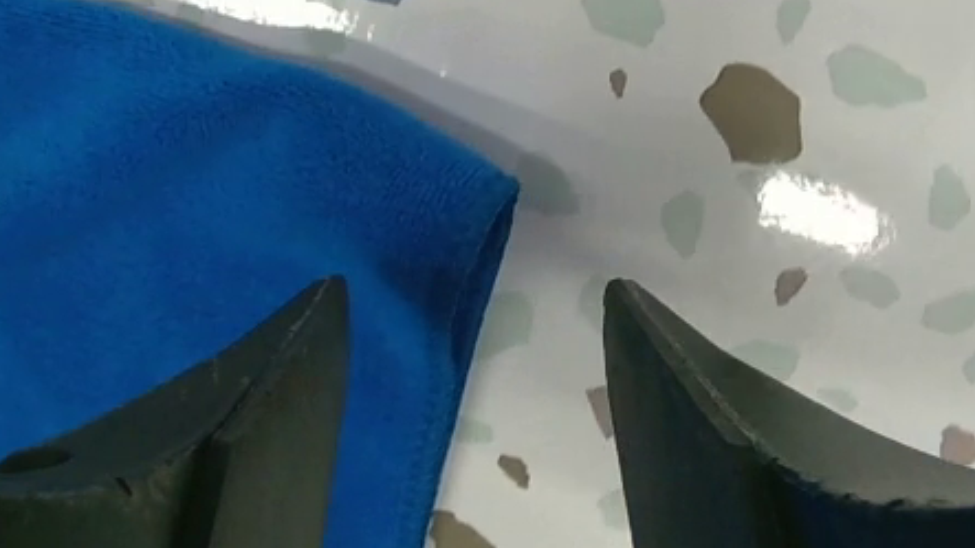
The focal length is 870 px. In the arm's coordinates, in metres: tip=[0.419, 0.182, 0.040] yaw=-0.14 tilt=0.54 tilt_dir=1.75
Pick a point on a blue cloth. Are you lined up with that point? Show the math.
Blue cloth: pixel (36, 199)
Going straight down, the gripper lands at: (497, 245)
Gap right in the picture ≈ -0.101 m
Gap up in the picture ≈ 0.003 m
Picture right, in the arm's axes = (cos(yaw), sin(yaw)) = (cos(-0.14), sin(-0.14)) = (0.990, -0.140)
Picture up, in the arm's axes = (-sin(yaw), cos(yaw)) = (0.140, 0.990)
Move = gap right · picture right + gap up · picture up = -0.101 · (0.990, -0.140) + 0.003 · (0.140, 0.990) = (-0.100, 0.017) m
Goal = tip + move = (0.419, 0.182) + (-0.100, 0.017) = (0.319, 0.199) m
Length of the move = √((-0.100)² + 0.017²) = 0.101 m
Lined up (within 0.02 m)? 0.101 ≥ 0.02, so no
